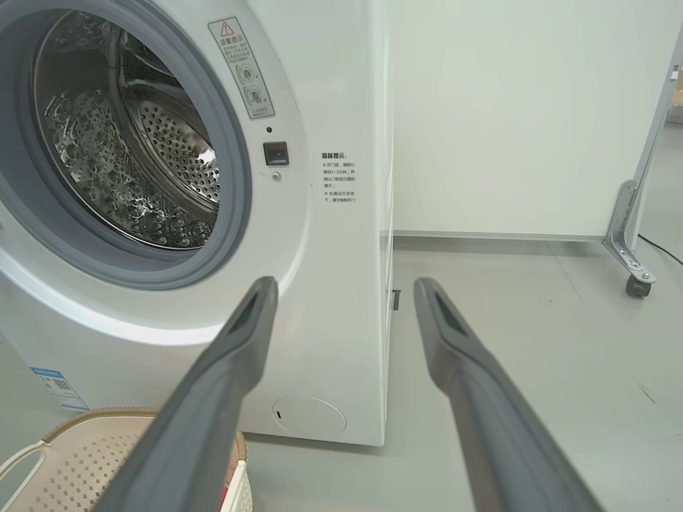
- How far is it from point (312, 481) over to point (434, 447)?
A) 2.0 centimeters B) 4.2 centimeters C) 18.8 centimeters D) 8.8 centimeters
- C
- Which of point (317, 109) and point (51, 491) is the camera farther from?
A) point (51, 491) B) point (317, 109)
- A
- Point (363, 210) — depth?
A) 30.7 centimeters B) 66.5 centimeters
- A
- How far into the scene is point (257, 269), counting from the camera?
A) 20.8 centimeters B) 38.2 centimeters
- B
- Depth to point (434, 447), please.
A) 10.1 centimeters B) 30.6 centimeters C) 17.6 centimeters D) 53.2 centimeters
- D
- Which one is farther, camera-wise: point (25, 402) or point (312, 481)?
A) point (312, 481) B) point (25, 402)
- B
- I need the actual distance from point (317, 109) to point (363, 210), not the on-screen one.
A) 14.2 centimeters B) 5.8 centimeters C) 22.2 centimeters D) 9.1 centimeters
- D
